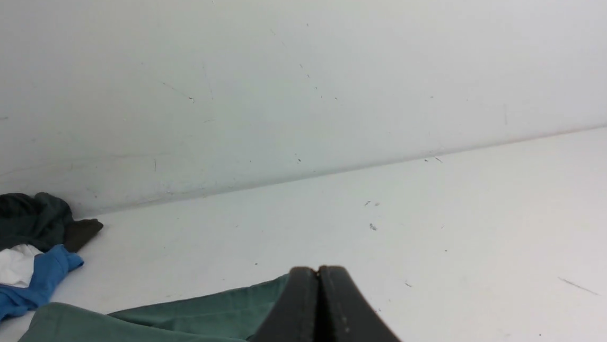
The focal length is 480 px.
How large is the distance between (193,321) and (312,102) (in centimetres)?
39.1

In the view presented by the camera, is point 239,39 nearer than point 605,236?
No

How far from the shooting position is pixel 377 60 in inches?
28.81

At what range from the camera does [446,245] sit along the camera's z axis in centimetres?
57.6

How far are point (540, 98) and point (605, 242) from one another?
292 millimetres

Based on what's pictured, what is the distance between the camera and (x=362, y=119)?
0.784 m

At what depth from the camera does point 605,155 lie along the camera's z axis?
66.8 cm

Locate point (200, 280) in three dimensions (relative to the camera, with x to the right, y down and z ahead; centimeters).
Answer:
(-13.7, 14.5, 63.9)

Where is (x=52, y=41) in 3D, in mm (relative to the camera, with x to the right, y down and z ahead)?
(-401, -206, 773)

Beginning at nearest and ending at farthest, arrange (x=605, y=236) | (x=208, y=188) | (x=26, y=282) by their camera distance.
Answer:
(x=605, y=236) < (x=26, y=282) < (x=208, y=188)

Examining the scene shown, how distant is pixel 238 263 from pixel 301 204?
0.156 meters

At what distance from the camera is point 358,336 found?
82 millimetres

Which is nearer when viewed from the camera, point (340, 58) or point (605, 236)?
point (605, 236)

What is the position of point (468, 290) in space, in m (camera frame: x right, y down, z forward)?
(0.171, 0.123, 0.498)

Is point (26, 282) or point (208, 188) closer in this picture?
point (26, 282)

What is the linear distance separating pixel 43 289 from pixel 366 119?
54.3 centimetres

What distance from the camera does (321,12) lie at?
0.705m

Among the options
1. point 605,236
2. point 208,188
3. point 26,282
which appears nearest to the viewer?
point 605,236

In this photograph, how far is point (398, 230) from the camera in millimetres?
627

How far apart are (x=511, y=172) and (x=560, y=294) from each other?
26.2 cm

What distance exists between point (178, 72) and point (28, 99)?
277 millimetres

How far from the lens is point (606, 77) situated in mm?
708

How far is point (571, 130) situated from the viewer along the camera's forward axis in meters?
0.756
